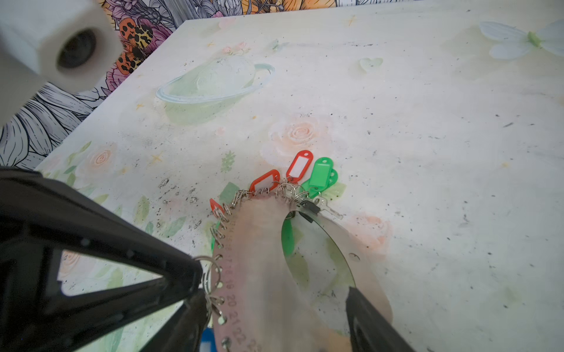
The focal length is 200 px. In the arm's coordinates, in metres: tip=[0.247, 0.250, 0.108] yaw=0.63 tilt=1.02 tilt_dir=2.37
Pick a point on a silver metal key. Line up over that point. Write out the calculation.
Silver metal key: at (320, 201)
Spot straight below the gripper: (304, 303)
Offset right in the image ≈ 0.026 m
Offset up in the image ≈ 0.093 m
Image right, in the arm's axes = (cos(yaw), sin(yaw)) = (cos(0.63), sin(0.63)) = (0.808, 0.589)
Image up, in the arm's axes = (-sin(yaw), cos(yaw)) = (-0.589, 0.808)
Move = offset right · image right + offset up · image up = 0.026 · (0.808, 0.589) + 0.093 · (-0.589, 0.808) = (-0.034, 0.090) m
Target = tip + move = (0.247, 0.250) + (-0.034, 0.090) = (0.213, 0.340) m
Length of the move = √((-0.034)² + 0.090²) = 0.096 m
Lined up to begin with (within 0.02 m)? 0.096 ≥ 0.02, so no
